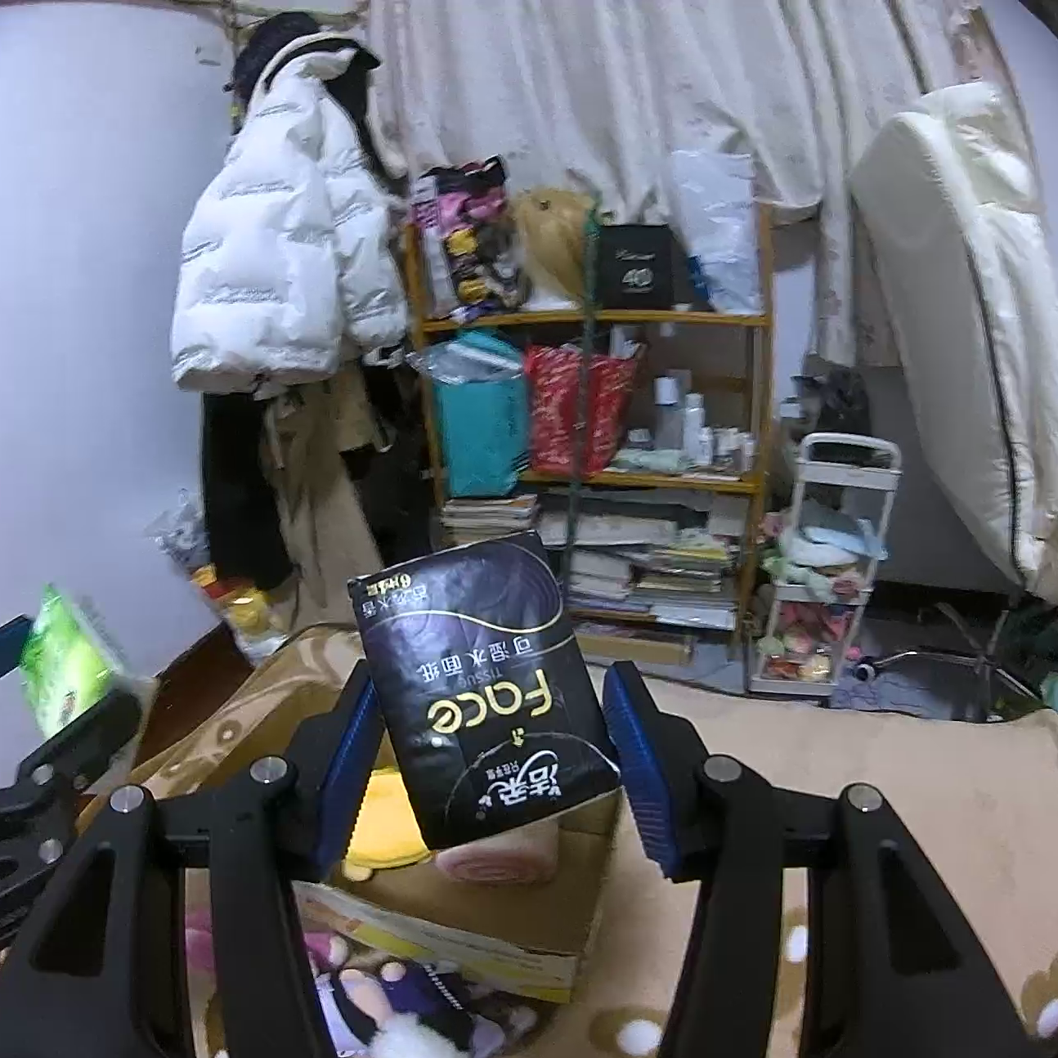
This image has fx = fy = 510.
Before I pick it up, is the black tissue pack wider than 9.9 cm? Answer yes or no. no
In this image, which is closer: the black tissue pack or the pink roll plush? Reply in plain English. The black tissue pack, I think.
